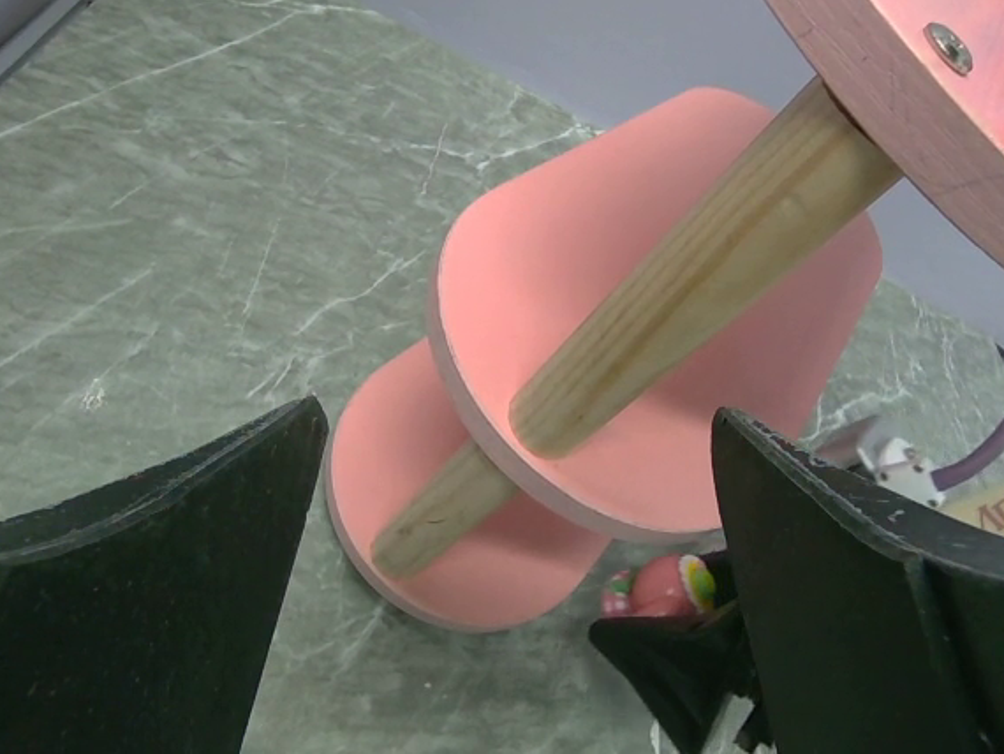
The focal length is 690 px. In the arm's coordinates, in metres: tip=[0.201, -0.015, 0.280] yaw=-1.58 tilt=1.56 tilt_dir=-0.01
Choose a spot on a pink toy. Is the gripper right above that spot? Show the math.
Pink toy: at (675, 585)
Spot straight below the gripper: (263, 673)
Offset right in the image ≈ 0.175 m
Offset up in the image ≈ 0.044 m
Image right, in the arm's axes = (cos(yaw), sin(yaw)) = (cos(-1.58), sin(-1.58)) = (-0.009, -1.000)
Image up, in the arm's axes = (-sin(yaw), cos(yaw)) = (1.000, -0.009)
Move = offset right · image right + offset up · image up = 0.175 · (-0.009, -1.000) + 0.044 · (1.000, -0.009) = (0.042, -0.175) m
Goal = tip + move = (0.201, -0.015) + (0.042, -0.175) = (0.243, -0.190) m
Length of the move = √(0.042² + (-0.175)²) = 0.180 m
Lined up (within 0.02 m)? 0.180 ≥ 0.02, so no
